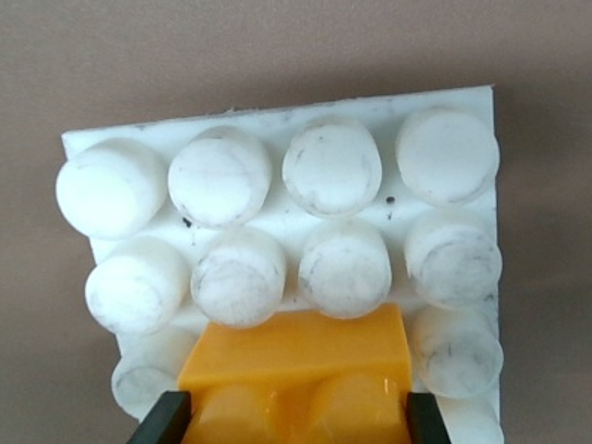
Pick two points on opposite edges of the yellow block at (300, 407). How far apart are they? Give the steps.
Actual span ≈ 5.3 cm
Edge pixels: (193, 417), (404, 399)
Apparent span = √((404 - 193)² + (417 - 399)²) = 212 px
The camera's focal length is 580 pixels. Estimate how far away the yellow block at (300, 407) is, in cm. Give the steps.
Distance from the camera = focal length × actual span / apparent span = 580 × 5.3 / 212 = 14.5 cm
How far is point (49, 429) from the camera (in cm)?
21.5
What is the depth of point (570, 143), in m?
0.18
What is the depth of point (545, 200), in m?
0.18
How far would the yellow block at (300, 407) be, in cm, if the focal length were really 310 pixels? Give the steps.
Distance from the camera = focal length × actual span / apparent span = 310 × 5.3 / 212 = 7.8 cm
